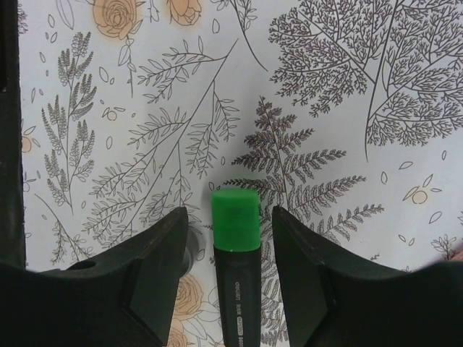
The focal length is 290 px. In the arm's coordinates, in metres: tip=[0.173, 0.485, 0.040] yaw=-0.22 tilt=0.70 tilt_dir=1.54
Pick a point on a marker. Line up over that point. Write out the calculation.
Marker: pixel (237, 290)
Spot straight below the gripper: (230, 211)
Offset right in the image ≈ 0.004 m
Offset up in the image ≈ -0.049 m
Image right, in the arm's axes = (cos(yaw), sin(yaw)) = (cos(-0.22), sin(-0.22)) = (0.976, -0.218)
Image up, in the arm's axes = (-sin(yaw), cos(yaw)) = (0.218, 0.976)
Move = offset right · image right + offset up · image up = 0.004 · (0.976, -0.218) + (-0.049) · (0.218, 0.976) = (-0.007, -0.049) m
Goal = tip + move = (0.173, 0.485) + (-0.007, -0.049) = (0.166, 0.436) m
Length of the move = √((-0.007)² + (-0.049)²) = 0.049 m
Lined up to begin with (within 0.02 m)? 0.049 ≥ 0.02, so no
